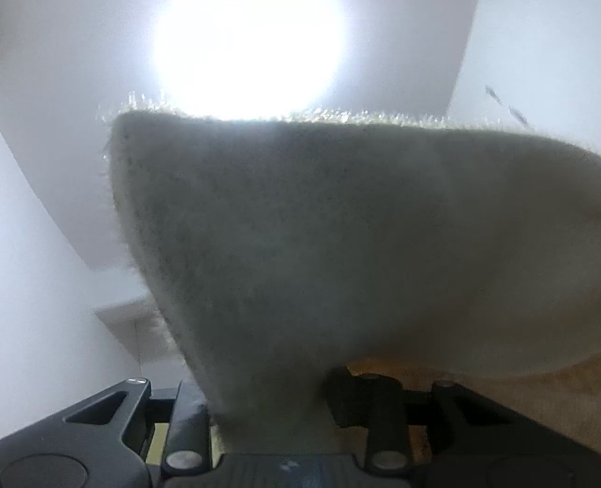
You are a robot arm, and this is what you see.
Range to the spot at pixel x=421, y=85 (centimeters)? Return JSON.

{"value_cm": 205.7}

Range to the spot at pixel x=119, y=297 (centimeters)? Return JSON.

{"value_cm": 232.9}

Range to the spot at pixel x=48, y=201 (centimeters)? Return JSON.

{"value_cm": 184.8}

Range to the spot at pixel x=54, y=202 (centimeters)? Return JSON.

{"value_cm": 187.0}

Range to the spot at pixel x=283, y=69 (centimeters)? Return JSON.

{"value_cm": 177.2}

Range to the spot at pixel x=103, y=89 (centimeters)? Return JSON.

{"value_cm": 150.7}

